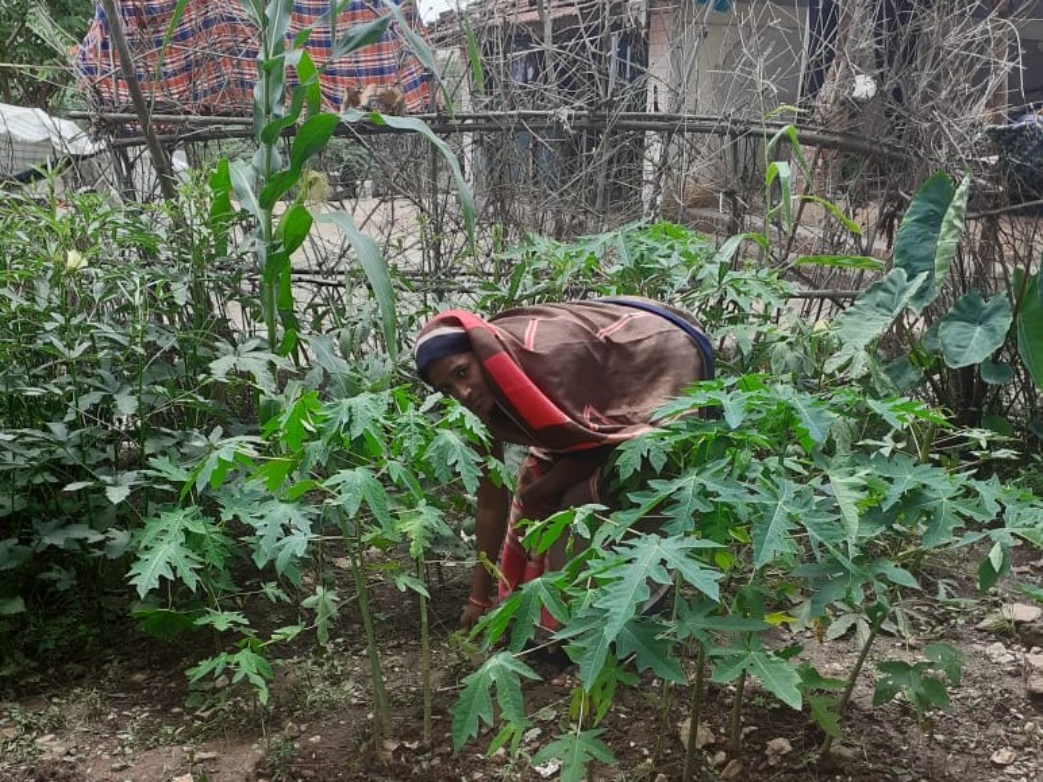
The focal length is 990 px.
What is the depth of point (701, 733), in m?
2.564
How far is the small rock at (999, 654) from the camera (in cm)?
312.9
